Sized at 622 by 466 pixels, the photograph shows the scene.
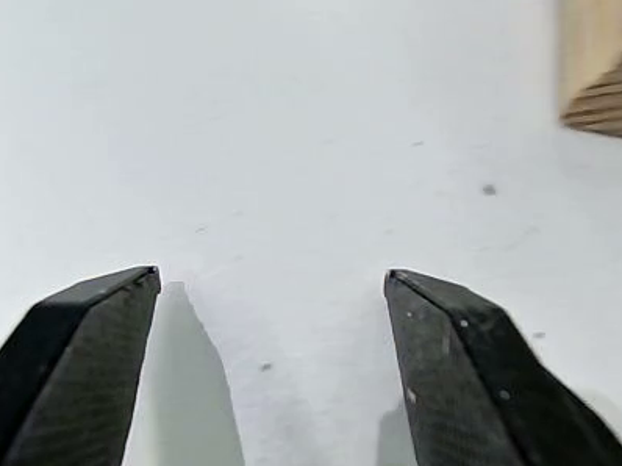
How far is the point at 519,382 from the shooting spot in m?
0.060

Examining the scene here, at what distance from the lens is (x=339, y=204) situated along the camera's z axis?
0.121 metres

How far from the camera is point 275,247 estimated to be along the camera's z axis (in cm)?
11.6

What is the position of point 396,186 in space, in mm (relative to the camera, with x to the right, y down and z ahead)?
(22, -12, 123)

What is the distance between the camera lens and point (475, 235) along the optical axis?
0.389 feet

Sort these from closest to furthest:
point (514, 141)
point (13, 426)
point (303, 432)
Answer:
point (13, 426) → point (303, 432) → point (514, 141)

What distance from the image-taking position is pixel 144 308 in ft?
0.284

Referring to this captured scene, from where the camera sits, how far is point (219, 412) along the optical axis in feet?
0.328

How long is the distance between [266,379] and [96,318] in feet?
0.146

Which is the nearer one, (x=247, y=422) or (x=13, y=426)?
(x=13, y=426)

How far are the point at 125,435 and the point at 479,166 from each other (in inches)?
4.08

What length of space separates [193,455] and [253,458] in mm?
13

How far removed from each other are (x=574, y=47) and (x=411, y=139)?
0.163 feet

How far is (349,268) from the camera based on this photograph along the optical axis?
0.374ft

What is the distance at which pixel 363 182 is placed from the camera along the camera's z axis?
0.124m

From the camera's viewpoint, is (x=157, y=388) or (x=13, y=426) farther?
(x=157, y=388)

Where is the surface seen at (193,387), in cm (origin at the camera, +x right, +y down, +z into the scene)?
(-2.6, 3.4, 10.2)

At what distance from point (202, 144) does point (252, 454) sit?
0.257 feet

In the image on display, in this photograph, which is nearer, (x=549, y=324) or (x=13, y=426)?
(x=13, y=426)

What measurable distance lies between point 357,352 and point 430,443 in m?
0.033

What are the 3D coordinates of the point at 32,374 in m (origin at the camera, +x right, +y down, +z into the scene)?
(-0.035, 0.018, 0.057)

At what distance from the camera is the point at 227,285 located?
11.2 centimetres

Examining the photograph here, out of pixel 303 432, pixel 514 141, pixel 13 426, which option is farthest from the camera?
pixel 514 141
